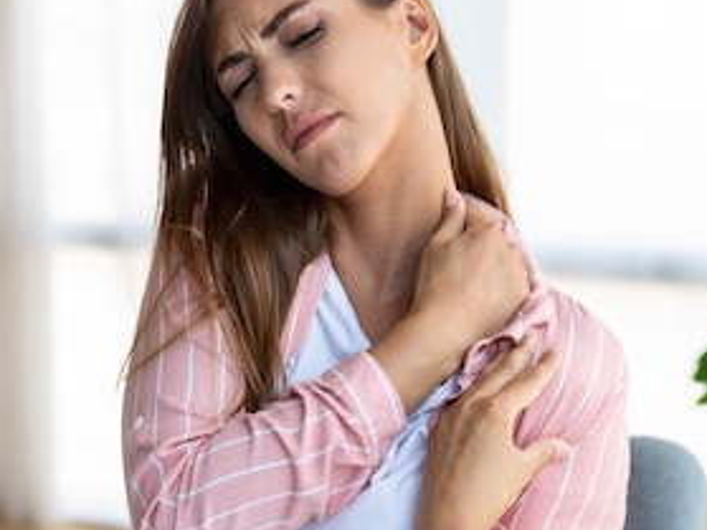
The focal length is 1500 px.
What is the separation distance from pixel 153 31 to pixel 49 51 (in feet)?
1.40

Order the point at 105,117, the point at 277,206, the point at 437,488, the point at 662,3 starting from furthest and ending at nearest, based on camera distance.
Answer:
the point at 105,117 → the point at 662,3 → the point at 277,206 → the point at 437,488

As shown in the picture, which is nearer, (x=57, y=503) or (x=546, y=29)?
(x=546, y=29)

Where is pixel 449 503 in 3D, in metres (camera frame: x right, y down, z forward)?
(0.07, 0.17, 1.09)

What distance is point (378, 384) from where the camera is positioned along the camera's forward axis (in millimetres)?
1147

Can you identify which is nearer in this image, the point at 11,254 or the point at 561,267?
the point at 561,267

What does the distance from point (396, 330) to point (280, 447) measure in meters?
0.14

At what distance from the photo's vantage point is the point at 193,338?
1.22 m

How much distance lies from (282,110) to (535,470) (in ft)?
1.15

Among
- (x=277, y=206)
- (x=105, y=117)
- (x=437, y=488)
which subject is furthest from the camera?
(x=105, y=117)

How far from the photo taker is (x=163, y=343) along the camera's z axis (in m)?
1.23

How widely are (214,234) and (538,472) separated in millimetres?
361

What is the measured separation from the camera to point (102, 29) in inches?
162

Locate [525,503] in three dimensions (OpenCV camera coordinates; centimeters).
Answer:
(13, 19, 117)

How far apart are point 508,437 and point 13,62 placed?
3362 mm

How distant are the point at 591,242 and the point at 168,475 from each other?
2.32 meters

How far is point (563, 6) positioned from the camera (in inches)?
132

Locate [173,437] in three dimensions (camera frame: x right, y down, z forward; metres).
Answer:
(-0.14, 0.14, 1.19)

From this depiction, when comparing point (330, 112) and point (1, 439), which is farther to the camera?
point (1, 439)

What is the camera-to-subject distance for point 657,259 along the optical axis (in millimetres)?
3286

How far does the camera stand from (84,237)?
4.25 m

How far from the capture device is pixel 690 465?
4.22ft

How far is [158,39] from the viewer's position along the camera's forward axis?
12.9 ft
